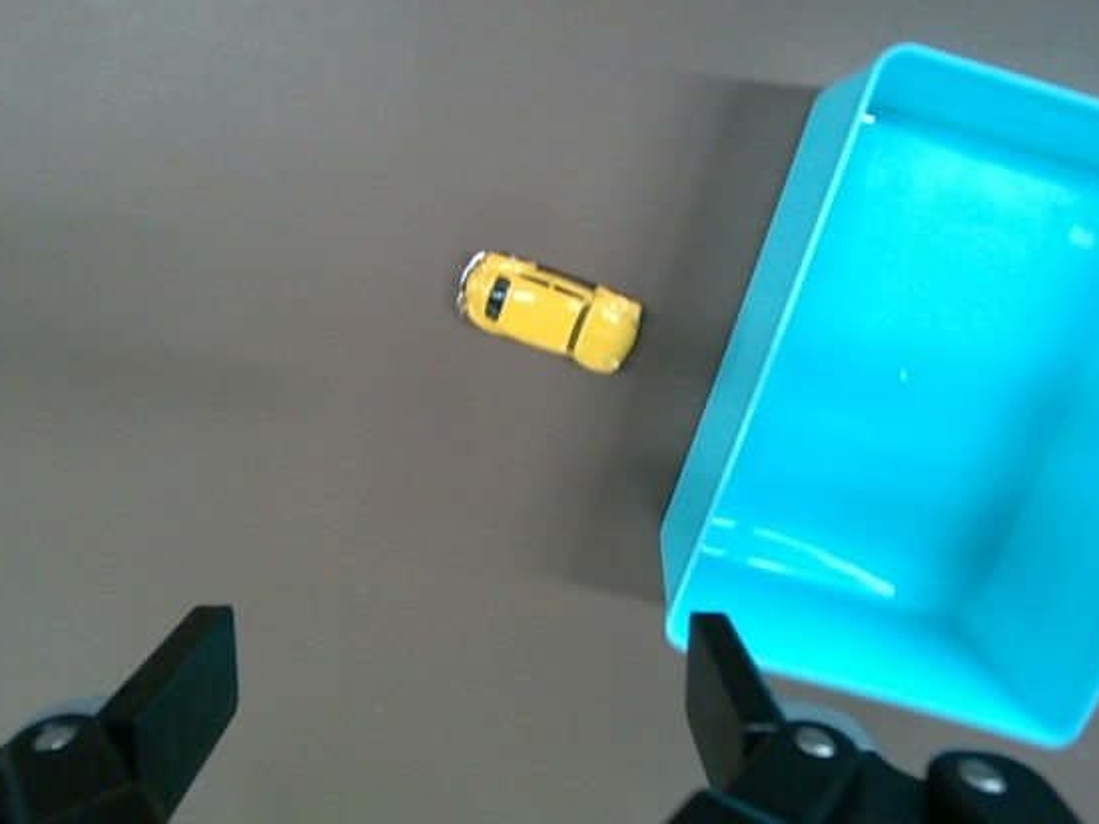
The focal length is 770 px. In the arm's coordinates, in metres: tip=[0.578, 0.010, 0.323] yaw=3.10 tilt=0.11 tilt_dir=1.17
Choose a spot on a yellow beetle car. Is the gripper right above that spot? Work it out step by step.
Yellow beetle car: pixel (547, 310)
Going straight down, the gripper lands at: (515, 338)
Offset right in the picture ~ 0.018 m
Offset up in the picture ~ 0.018 m
Picture right, in the arm's axes = (cos(yaw), sin(yaw)) = (cos(3.10), sin(3.10)) = (-0.999, 0.042)
Picture up, in the arm's axes = (-sin(yaw), cos(yaw)) = (-0.042, -0.999)
Move = offset right * picture right + offset up * picture up = 0.018 * (-0.999, 0.042) + 0.018 * (-0.042, -0.999) = (-0.019, -0.017) m
Goal = tip + move = (0.578, 0.010) + (-0.019, -0.017) = (0.559, -0.007) m
Length of the move = sqrt((-0.019)**2 + (-0.017)**2) = 0.025 m
Lined up (within 0.02 m)? 0.025 >= 0.02, so no
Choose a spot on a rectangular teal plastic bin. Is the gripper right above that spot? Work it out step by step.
Rectangular teal plastic bin: pixel (910, 505)
Going straight down, the gripper lands at: (515, 338)
Offset right in the picture ~ 0.254 m
Offset up in the picture ~ -0.117 m
Picture right, in the arm's axes = (cos(yaw), sin(yaw)) = (cos(3.10), sin(3.10)) = (-0.999, 0.042)
Picture up, in the arm's axes = (-sin(yaw), cos(yaw)) = (-0.042, -0.999)
Move = offset right * picture right + offset up * picture up = 0.254 * (-0.999, 0.042) + (-0.117) * (-0.042, -0.999) = (-0.249, 0.128) m
Goal = tip + move = (0.578, 0.010) + (-0.249, 0.128) = (0.329, 0.138) m
Length of the move = sqrt((-0.249)**2 + 0.128**2) = 0.280 m
Lined up (within 0.02 m)? 0.280 >= 0.02, so no
